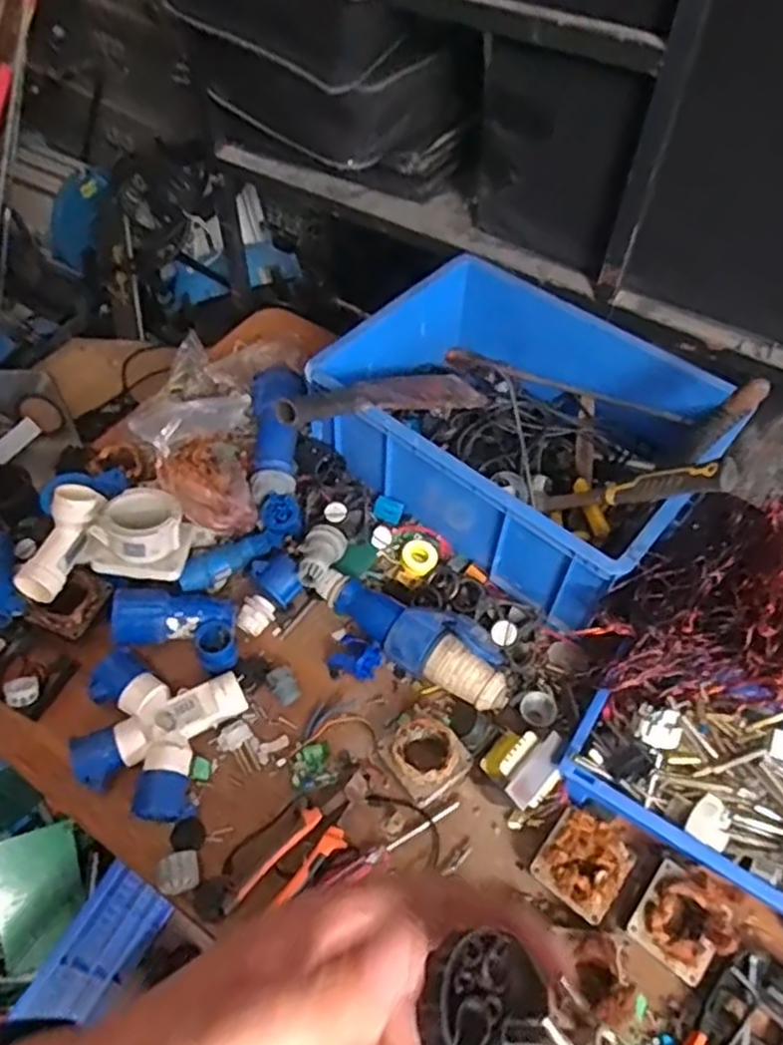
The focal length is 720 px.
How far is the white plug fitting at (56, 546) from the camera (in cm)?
87.9
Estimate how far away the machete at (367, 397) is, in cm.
93.4
